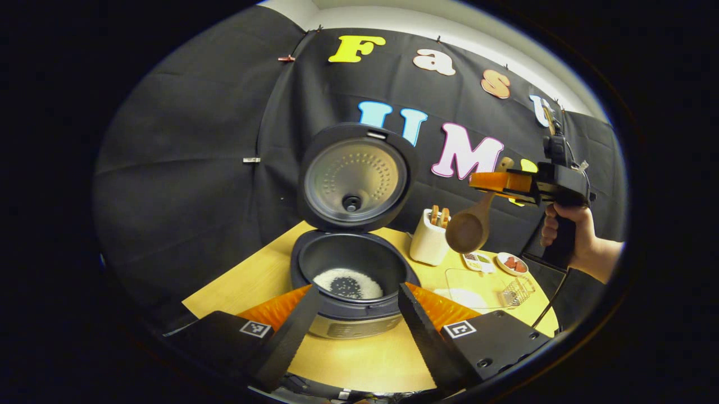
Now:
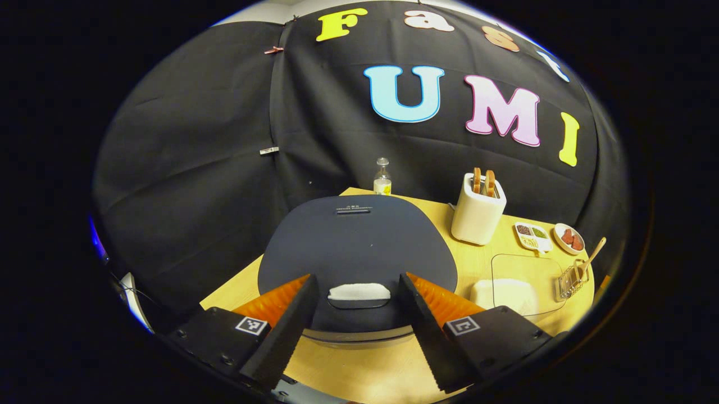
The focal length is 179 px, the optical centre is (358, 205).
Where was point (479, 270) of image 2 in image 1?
[434, 283]
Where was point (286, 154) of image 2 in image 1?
[265, 166]
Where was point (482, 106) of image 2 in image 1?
[450, 152]
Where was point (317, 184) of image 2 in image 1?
[287, 202]
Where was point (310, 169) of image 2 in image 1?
[285, 186]
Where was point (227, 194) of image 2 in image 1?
[204, 195]
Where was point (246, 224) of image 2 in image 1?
[215, 229]
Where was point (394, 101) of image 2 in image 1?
hidden
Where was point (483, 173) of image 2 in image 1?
[440, 209]
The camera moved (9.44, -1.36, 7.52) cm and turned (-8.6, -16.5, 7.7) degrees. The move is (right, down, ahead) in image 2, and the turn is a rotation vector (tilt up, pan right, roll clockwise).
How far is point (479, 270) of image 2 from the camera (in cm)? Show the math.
In image 1: (434, 283)
Lens distortion: too large to triangulate
Estimated depth ≈ 34.8 cm
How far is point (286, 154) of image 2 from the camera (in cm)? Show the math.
In image 1: (265, 166)
Lens distortion: too large to triangulate
Estimated depth ≈ 81.5 cm
